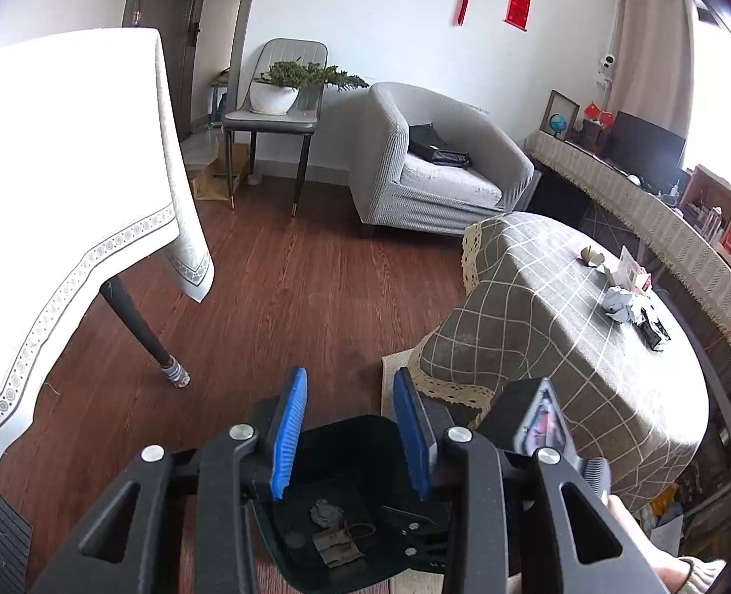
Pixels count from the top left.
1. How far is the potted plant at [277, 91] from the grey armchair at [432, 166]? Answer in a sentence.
The distance from the potted plant at [277, 91] to the grey armchair at [432, 166] is 29 inches.
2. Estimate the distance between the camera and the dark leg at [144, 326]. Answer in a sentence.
The image puts the dark leg at [144, 326] at a depth of 19 inches.
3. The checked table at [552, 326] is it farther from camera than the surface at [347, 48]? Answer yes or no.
no
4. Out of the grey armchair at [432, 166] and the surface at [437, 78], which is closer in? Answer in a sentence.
Depth-wise, of the grey armchair at [432, 166] and the surface at [437, 78], the nearer is the grey armchair at [432, 166].
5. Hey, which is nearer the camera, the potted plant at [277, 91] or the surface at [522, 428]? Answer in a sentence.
Between the potted plant at [277, 91] and the surface at [522, 428], the one closer to the camera is the surface at [522, 428].
